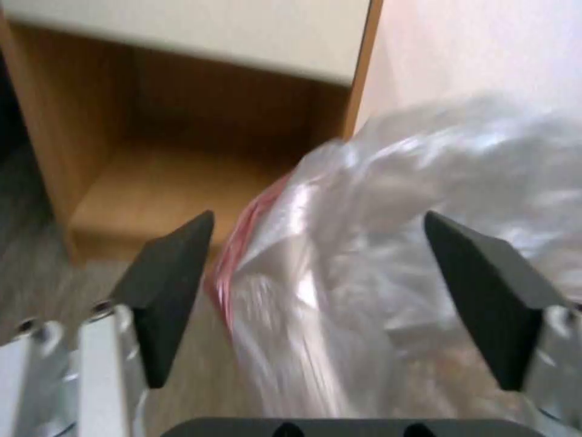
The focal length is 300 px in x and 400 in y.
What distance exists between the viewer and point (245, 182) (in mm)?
554

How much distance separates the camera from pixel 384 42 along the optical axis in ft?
2.070

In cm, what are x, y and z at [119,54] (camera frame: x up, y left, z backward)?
(22.2, 31.4, -54.0)

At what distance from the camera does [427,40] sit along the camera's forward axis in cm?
62.9

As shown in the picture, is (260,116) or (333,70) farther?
(260,116)

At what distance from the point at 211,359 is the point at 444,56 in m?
0.650

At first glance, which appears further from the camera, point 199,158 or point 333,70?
point 199,158

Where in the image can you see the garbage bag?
(388,194)

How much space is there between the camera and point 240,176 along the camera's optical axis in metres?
0.566

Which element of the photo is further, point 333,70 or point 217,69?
point 217,69

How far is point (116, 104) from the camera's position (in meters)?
0.539

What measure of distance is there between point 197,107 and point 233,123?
84 millimetres

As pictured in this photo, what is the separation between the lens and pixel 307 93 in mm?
646

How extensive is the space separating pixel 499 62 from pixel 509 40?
35 millimetres

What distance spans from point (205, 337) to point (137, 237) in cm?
15.2

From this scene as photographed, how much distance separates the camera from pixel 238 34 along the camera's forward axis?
306 millimetres

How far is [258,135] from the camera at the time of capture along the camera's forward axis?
66.7 cm

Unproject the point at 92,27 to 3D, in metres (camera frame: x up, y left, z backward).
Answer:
(0.143, 0.202, -0.300)
